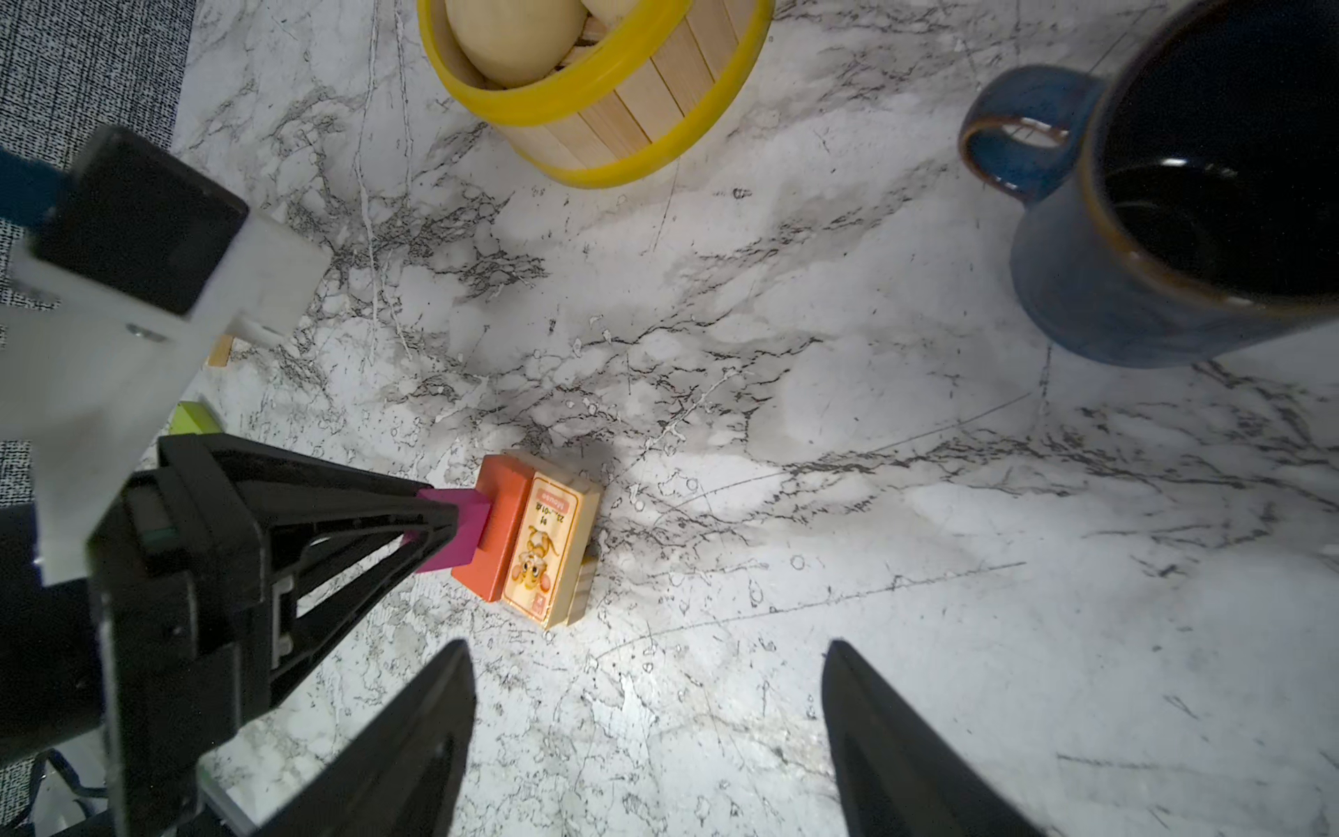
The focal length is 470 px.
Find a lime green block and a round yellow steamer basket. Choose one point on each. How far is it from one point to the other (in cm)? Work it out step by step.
Lime green block: pixel (192, 420), depth ≈ 40.1 cm
Round yellow steamer basket: pixel (625, 109), depth ≈ 20.0 cm
Gap across the image ≈ 40.4 cm
Depth gap = 40.1 − 20.0 = 20.1 cm
Total distance = √(gap across the image² + depth gap²) = √(40.4² + 20.1²) = 45.1 cm
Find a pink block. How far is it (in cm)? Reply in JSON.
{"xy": [457, 553], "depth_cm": 21.4}
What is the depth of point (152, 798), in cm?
10.7
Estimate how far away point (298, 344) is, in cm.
36.5
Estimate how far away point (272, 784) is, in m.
0.33
